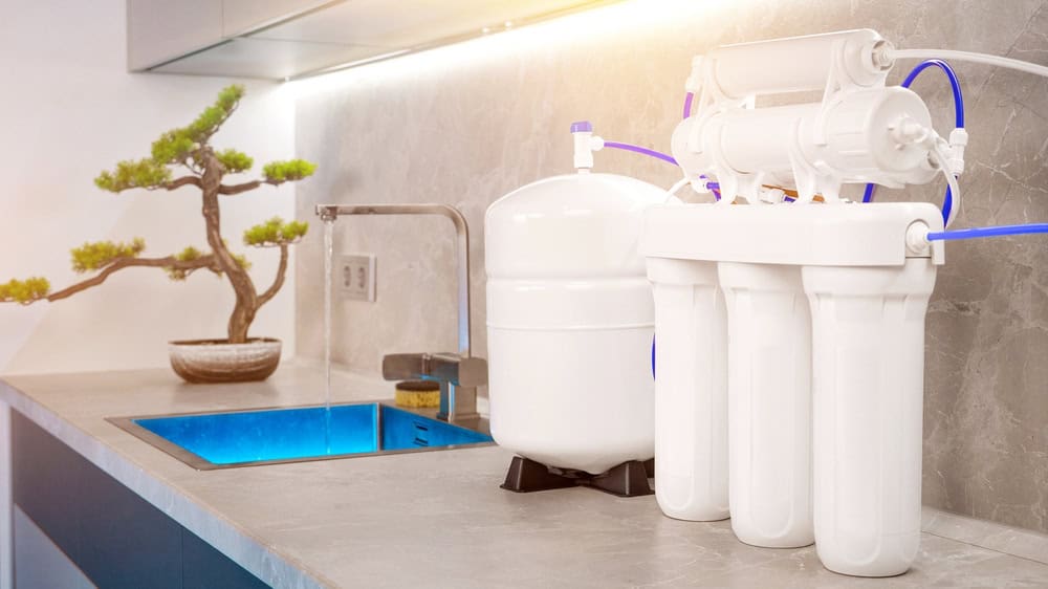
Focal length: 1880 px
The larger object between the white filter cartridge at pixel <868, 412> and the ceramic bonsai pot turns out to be the white filter cartridge.
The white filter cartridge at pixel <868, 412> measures 0.1 m across.
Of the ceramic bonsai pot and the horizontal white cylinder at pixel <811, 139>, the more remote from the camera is the ceramic bonsai pot.
